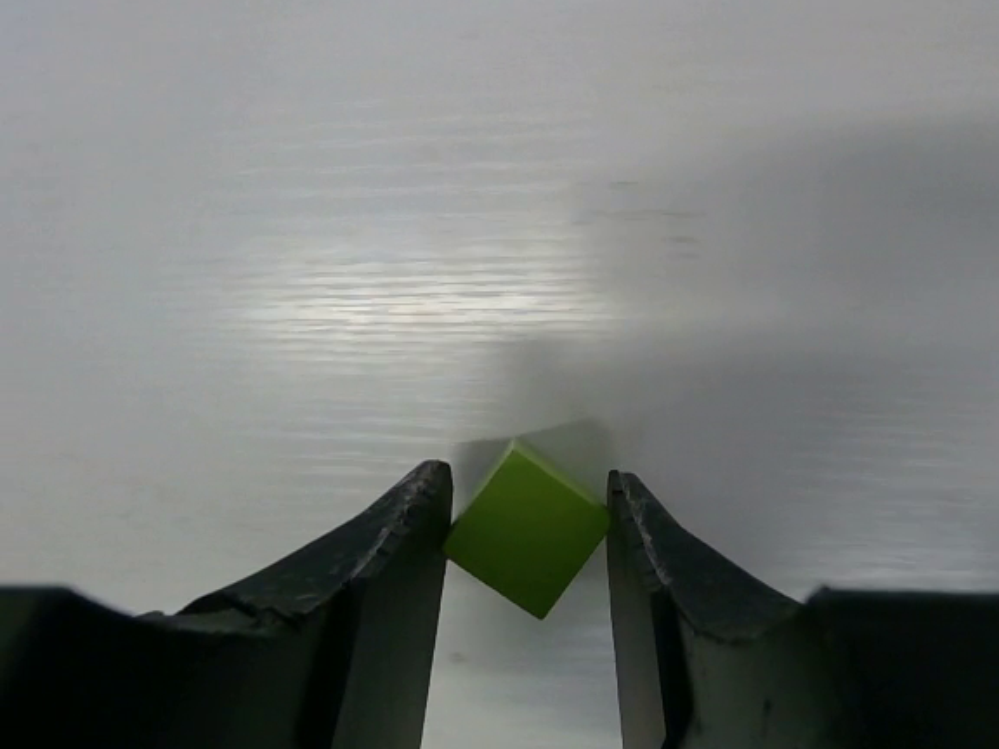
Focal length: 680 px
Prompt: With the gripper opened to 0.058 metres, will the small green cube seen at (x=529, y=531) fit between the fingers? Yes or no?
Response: Yes.

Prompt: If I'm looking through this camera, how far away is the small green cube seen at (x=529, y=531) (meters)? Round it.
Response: About 0.13 metres.

